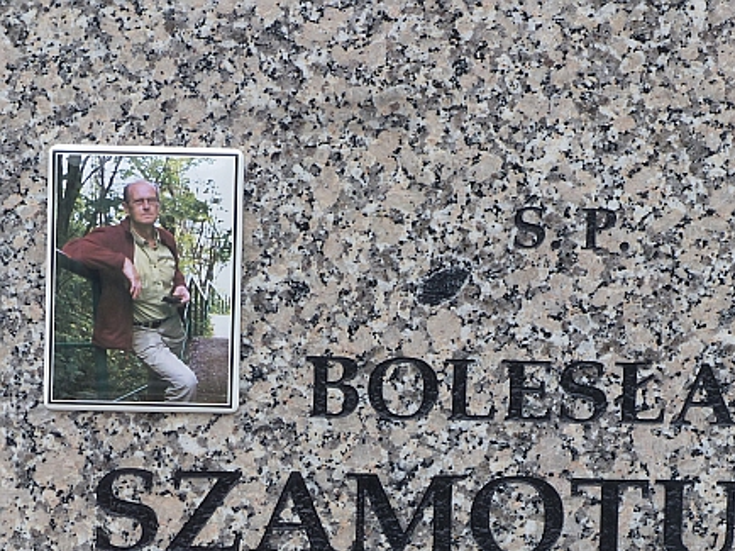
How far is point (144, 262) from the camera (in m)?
3.752
